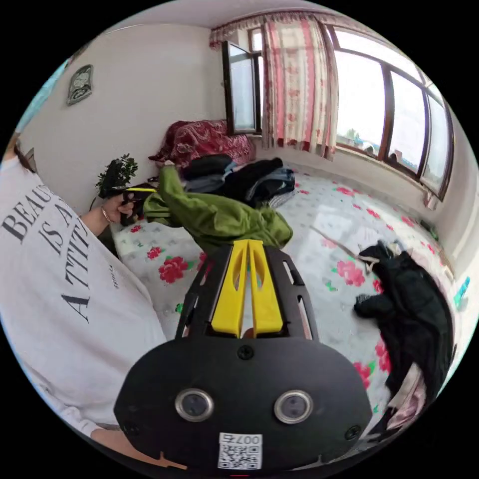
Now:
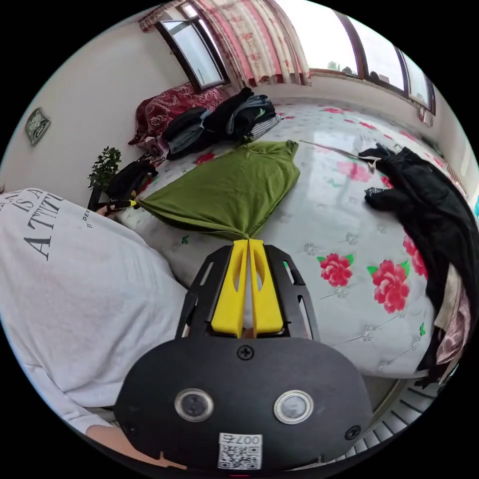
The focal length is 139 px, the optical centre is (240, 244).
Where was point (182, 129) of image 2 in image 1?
[204, 174]
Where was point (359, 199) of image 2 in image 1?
[348, 305]
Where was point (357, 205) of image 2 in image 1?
[345, 311]
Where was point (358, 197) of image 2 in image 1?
[347, 303]
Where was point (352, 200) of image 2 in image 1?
[342, 307]
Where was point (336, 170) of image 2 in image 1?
[335, 270]
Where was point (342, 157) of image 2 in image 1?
[343, 256]
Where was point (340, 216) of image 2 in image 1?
[328, 323]
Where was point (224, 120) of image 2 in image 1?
[247, 185]
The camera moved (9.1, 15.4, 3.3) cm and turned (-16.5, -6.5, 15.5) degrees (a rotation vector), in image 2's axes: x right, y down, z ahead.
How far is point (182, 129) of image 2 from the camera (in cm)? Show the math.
Same point in image 1: (204, 174)
Lens distortion: too large to triangulate
Estimated depth ≈ 77.7 cm
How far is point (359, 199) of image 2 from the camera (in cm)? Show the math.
Same point in image 1: (348, 305)
Lens distortion: too large to triangulate
Estimated depth ≈ 37.3 cm
